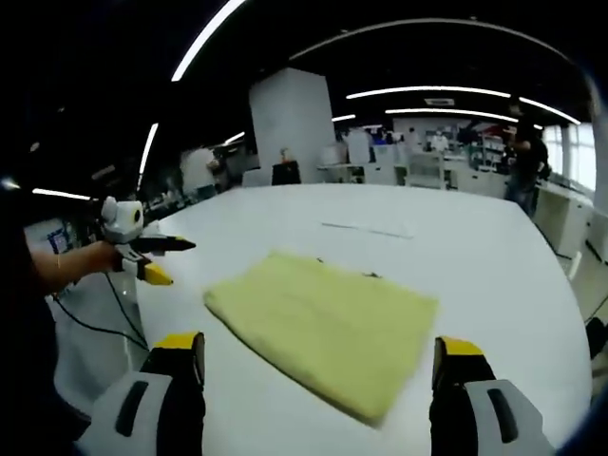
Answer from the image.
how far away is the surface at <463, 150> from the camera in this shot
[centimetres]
The depth is 394.8 centimetres.
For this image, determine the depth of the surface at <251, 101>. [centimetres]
Its depth is about 284.0 centimetres.
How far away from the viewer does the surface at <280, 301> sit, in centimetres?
That's 32.3 centimetres.
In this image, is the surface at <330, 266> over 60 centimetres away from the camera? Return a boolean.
False
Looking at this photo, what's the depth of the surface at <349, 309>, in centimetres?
That's 28.4 centimetres.
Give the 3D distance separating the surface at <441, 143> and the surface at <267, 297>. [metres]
It's about 6.368 metres.
